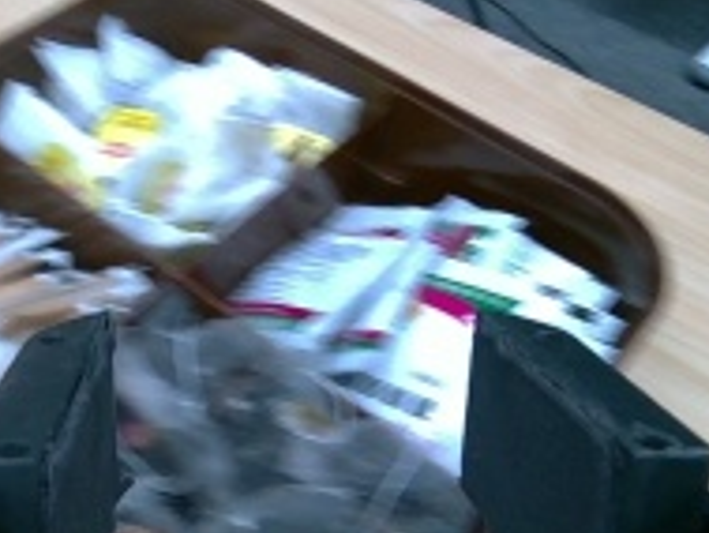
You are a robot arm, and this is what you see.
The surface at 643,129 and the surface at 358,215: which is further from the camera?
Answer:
surface at 643,129
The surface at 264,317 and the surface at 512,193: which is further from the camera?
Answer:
surface at 512,193
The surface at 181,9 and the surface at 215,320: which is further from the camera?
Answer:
surface at 181,9
